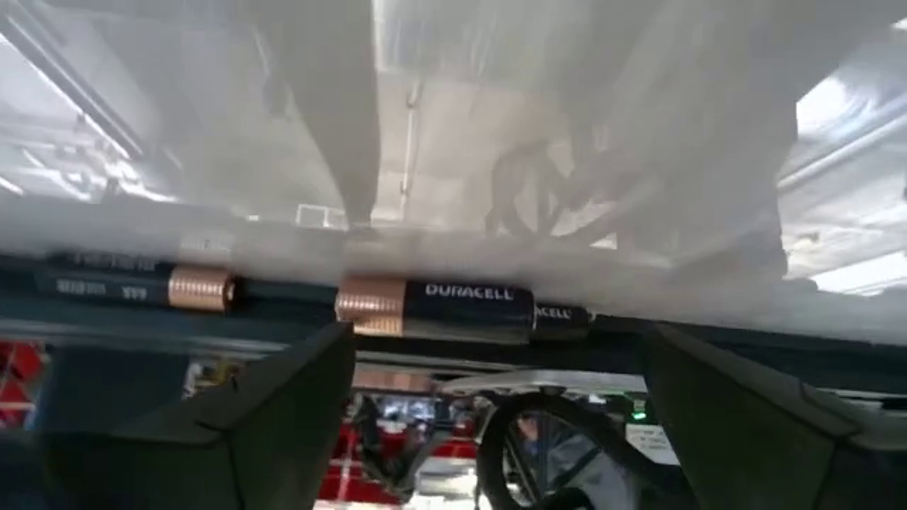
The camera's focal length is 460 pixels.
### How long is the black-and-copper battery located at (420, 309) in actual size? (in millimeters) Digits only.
51

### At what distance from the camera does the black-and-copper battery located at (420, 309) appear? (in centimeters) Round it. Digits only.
12

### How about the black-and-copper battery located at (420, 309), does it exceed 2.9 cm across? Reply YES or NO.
NO

